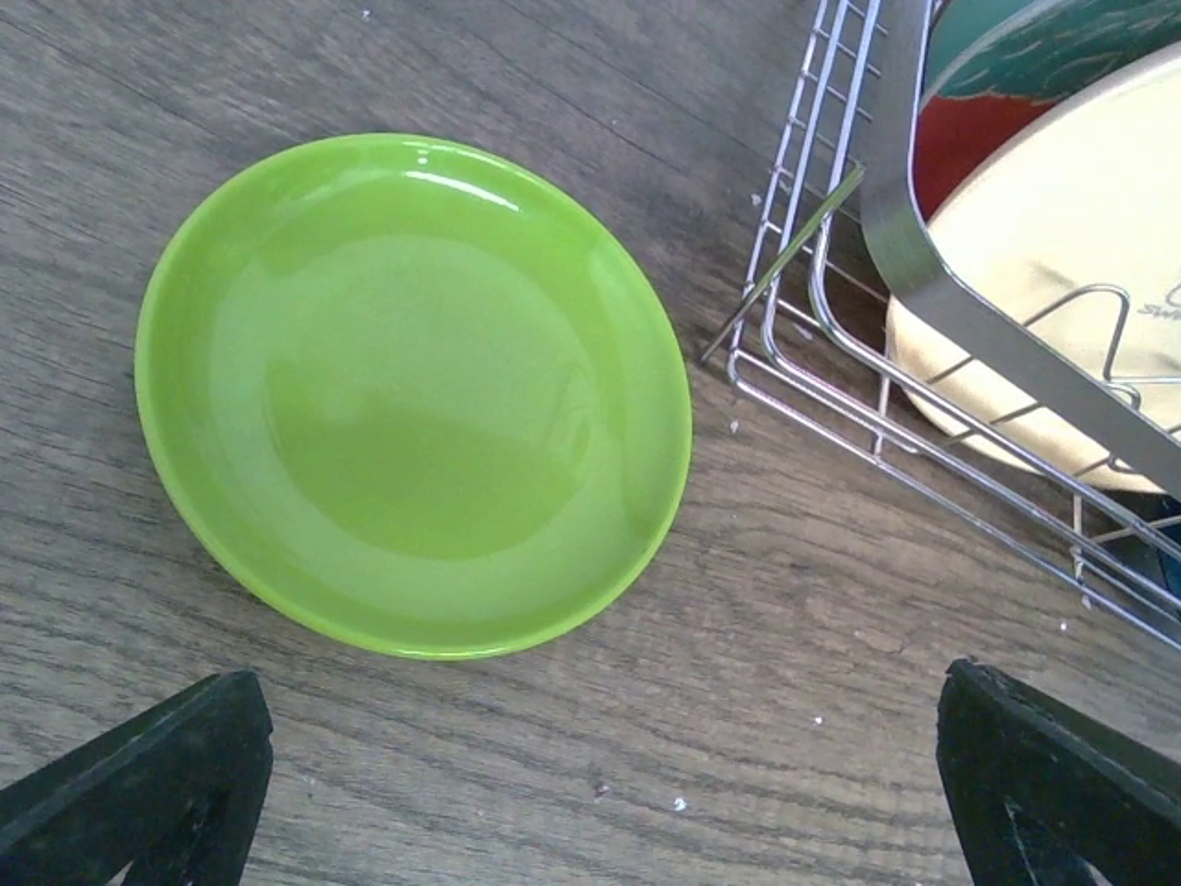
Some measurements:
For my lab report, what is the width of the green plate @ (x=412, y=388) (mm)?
147 millimetres, roughly.
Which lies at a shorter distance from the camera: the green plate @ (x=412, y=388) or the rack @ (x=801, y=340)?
Closer: the green plate
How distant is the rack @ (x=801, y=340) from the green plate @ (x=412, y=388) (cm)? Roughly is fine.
Best guess: 16 centimetres.
